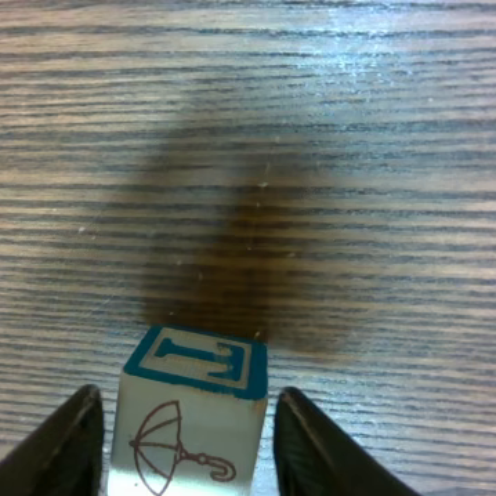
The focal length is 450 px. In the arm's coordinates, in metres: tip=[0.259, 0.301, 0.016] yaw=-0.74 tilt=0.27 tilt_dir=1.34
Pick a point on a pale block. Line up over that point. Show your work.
Pale block: at (192, 399)
Going straight down, the gripper lands at: (185, 411)
Error right in the image ≈ 0.002 m
Error up in the image ≈ 0.008 m
Image right, in the arm's axes = (cos(yaw), sin(yaw)) = (cos(-0.74), sin(-0.74)) = (0.738, -0.674)
Image up, in the arm's axes = (-sin(yaw), cos(yaw)) = (0.674, 0.738)
Move = error right × image right + error up × image up = 0.002 × (0.738, -0.674) + 0.008 × (0.674, 0.738) = (0.007, 0.005) m
New position = tip + move = (0.259, 0.301) + (0.007, 0.005) = (0.266, 0.306) m
Distance to move = √(0.007² + 0.005²) = 0.009 m
Lined up already (within 0.02 m)? 0.009 < 0.02, so yes
